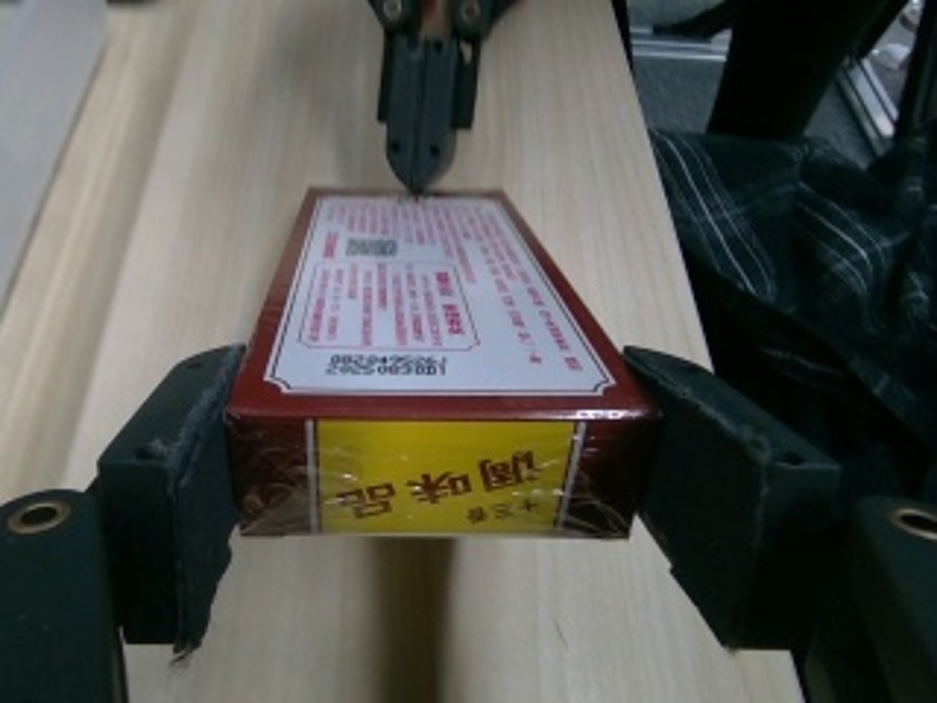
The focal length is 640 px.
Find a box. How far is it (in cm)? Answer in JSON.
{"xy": [440, 411], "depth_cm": 8.0}
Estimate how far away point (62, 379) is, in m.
0.176
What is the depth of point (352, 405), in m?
0.081
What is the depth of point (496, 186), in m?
0.219
